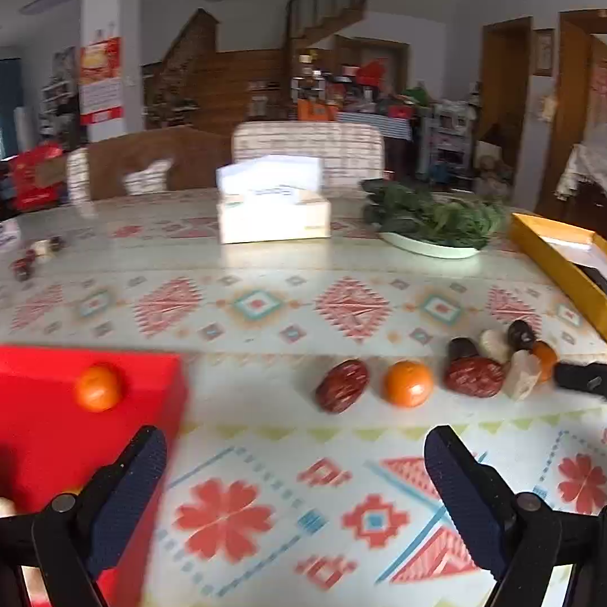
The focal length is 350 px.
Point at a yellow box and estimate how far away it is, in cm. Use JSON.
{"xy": [528, 232], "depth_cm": 43.9}
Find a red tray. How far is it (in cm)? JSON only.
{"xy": [7, 403], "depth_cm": 21.6}
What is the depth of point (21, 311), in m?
0.326
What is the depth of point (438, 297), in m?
0.347
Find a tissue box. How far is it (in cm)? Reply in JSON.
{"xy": [270, 219], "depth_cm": 42.1}
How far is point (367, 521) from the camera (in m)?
0.170
